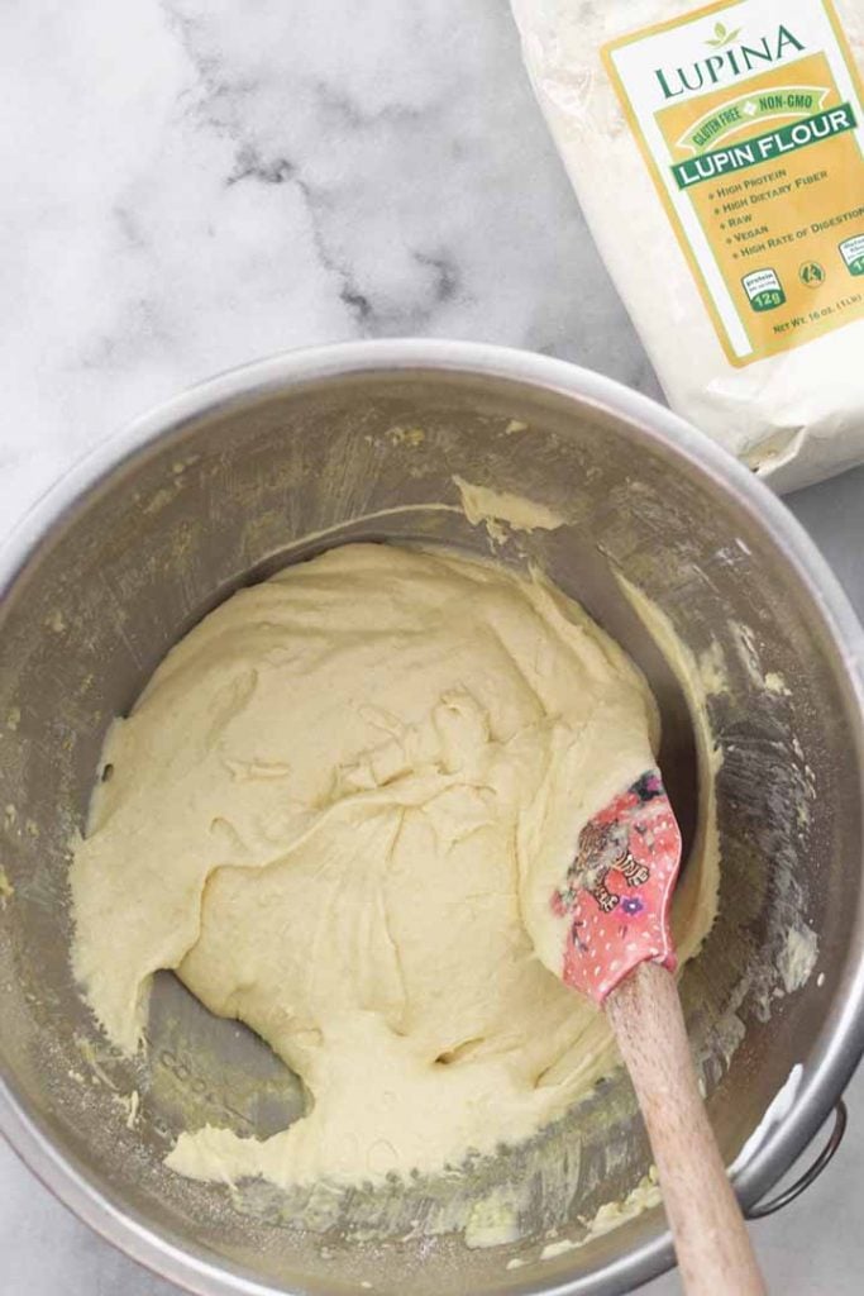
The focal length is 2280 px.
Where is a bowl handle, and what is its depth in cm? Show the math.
Pixel: (810, 1170)
Endpoints: (760, 1219), (848, 1114)
Span in the image = sqrt((848 - 760)^2 + (1219 - 1114)^2) = 137 px
Actual span ≈ 3.7 cm
Distance from the camera = focal length * actual span / span in the image = 2280 * 3.7 / 137 = 61.6 cm
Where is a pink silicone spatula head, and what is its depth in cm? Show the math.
Pixel: (623, 891)
Endpoints: (593, 996), (650, 771)
Span in the image = sqrt((650 - 593)^2 + (996 - 771)^2) = 232 px
Actual span ≈ 6.5 cm
Distance from the camera = focal length * actual span / span in the image = 2280 * 6.5 / 232 = 63.9 cm
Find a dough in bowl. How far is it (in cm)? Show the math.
Pixel: (367, 851)
Endpoints: (315, 1177), (414, 549)
Span in the image = sqrt((414 - 315)^2 + (1177 - 549)^2) = 636 px
Actual span ≈ 19.2 cm
Distance from the camera = focal length * actual span / span in the image = 2280 * 19.2 / 636 = 68.8 cm
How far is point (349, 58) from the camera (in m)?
0.73
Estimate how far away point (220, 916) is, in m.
0.69
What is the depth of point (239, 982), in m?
0.69
